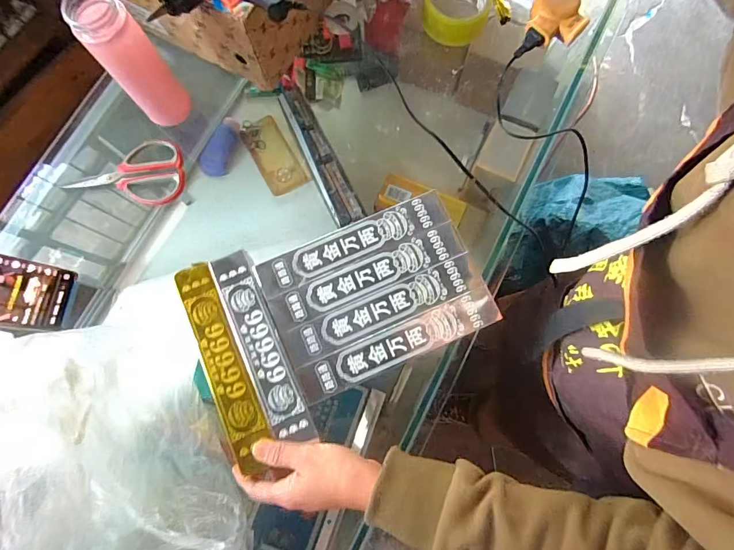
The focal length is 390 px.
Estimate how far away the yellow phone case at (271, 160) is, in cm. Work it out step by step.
Edge pixels: (248, 121), (288, 192)
True size ≈ 16.3 cm
Size in pixels = √((288 - 248)² + (192 - 121)²) = 81 px
Depth = focal length × true size / size in pixels = 390 × 16.3 / 81 = 78.5 cm
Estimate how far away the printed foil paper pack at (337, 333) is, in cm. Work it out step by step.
Edge pixels: (207, 380), (489, 289)
True size ≈ 33.1 cm
Size in pixels = √((489 - 207)² + (380 - 289)²) = 296 px
Depth = focal length × true size / size in pixels = 390 × 33.1 / 296 = 43.6 cm
